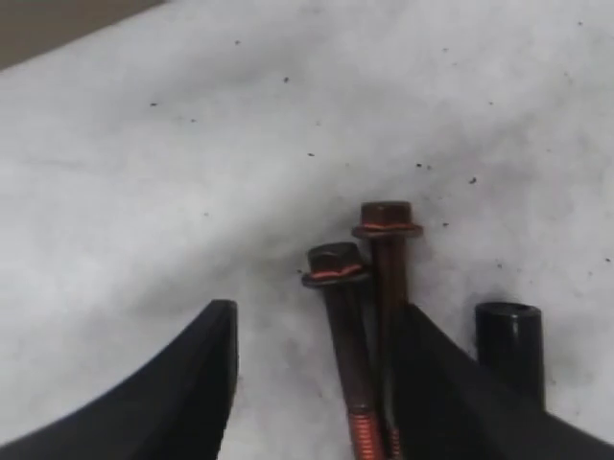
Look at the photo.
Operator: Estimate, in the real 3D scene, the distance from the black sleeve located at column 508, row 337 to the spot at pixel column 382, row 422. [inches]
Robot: It comes to 1.7 in.
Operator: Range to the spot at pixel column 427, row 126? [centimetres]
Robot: It's roughly 14.7 cm from the lens.
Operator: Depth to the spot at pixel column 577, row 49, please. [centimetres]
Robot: The spot at pixel column 577, row 49 sits about 15.2 cm away.
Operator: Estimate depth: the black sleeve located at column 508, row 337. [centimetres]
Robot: The depth is 13.4 cm.
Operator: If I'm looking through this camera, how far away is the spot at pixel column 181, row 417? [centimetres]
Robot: Approximately 7.5 cm.
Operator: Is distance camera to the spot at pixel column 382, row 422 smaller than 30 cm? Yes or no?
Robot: yes
